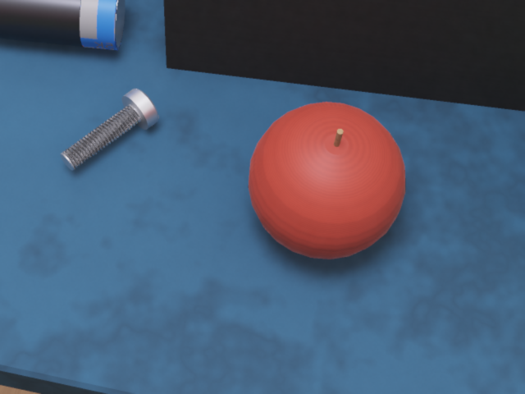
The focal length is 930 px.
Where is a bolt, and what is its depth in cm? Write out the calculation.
Position in the image: (113, 128)
Edges: (65, 164), (151, 100)
Span in pixels = sqrt((151 - 65)^2 + (164 - 100)^2) = 107 px
Physical span ≈ 4.9 cm
Depth = focal length * physical span / span in pixels = 930 * 4.9 / 107 = 42.6 cm
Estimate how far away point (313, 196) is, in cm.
37.1
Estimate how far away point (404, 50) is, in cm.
42.9
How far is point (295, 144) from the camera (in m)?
0.377
